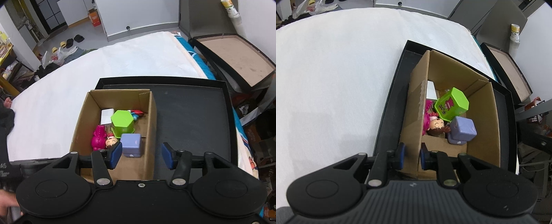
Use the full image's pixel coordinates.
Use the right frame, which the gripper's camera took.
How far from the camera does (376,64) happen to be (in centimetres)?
25.4

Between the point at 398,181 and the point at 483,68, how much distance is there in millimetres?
454

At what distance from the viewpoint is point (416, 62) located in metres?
0.294

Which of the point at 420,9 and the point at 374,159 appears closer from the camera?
the point at 374,159

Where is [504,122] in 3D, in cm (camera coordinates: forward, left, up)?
(33.5, -29.5, -2.5)

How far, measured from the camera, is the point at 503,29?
488mm

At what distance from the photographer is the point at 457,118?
8.29 inches

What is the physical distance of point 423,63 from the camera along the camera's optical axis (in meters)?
0.172

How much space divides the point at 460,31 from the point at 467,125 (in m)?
0.433

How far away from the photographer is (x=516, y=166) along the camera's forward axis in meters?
0.264

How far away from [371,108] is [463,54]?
340 millimetres

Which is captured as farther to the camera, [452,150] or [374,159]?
[452,150]

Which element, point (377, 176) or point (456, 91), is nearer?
point (377, 176)

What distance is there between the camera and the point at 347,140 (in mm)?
190

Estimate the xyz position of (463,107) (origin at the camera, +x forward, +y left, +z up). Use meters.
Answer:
(0.204, -0.086, 0.012)

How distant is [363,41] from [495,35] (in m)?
0.723

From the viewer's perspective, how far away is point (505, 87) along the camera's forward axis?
0.435 m
